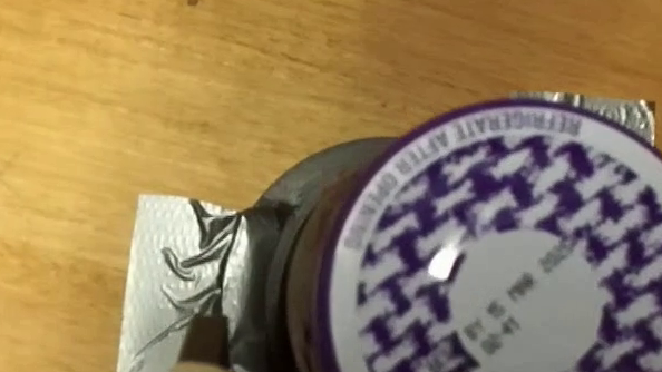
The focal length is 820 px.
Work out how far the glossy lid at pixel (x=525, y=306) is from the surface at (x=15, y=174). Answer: 18.5cm
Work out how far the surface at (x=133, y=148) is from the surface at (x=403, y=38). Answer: 9.2cm
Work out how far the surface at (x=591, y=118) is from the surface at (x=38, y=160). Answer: 18.2cm
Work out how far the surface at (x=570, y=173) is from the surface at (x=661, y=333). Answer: 2.6cm
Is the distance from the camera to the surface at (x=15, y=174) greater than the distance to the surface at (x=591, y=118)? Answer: yes
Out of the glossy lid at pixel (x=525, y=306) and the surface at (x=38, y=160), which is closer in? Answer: the glossy lid at pixel (x=525, y=306)
